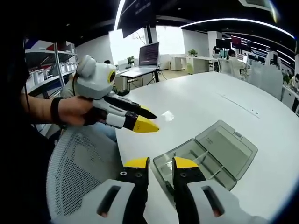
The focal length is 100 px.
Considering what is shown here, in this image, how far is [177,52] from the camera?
4364mm

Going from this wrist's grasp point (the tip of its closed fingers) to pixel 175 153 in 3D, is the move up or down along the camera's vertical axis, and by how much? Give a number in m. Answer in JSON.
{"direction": "down", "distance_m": 0.042}

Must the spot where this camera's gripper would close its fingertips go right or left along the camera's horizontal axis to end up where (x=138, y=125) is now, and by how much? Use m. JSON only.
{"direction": "left", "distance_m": 0.043}

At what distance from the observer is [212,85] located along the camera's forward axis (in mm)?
628

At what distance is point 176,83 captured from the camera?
733mm

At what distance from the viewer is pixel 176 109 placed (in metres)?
0.438

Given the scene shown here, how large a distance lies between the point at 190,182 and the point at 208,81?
82.0 cm

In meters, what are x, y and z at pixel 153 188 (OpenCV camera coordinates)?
(-0.007, 0.171, 0.180)

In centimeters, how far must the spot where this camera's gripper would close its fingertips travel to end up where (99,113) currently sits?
12.8

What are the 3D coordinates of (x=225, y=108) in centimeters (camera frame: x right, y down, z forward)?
(32.5, -2.7, 38.5)

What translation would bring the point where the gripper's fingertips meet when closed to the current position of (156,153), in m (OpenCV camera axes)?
(-0.014, 0.057, 0.139)

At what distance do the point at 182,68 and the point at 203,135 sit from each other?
4.958 meters

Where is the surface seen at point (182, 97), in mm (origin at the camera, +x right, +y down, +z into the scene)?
(141, -92, 524)

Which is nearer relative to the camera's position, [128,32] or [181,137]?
[181,137]

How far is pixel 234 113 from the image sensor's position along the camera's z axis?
343 millimetres

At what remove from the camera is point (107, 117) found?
0.479 feet

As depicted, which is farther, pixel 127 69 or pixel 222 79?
pixel 127 69

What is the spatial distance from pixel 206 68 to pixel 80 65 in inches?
184.32

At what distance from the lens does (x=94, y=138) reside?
0.232m

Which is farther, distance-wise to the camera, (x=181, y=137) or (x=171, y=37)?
(x=171, y=37)

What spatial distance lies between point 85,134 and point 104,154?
0.075m

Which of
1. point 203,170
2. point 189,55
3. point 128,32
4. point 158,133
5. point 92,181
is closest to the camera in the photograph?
point 92,181

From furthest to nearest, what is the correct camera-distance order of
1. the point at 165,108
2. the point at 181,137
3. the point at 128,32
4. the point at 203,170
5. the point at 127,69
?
the point at 127,69 > the point at 128,32 > the point at 165,108 > the point at 181,137 > the point at 203,170

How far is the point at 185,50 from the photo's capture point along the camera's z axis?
440.4 cm

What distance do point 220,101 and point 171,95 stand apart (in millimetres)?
284

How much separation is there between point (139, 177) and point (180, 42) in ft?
18.770

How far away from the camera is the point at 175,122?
364 millimetres
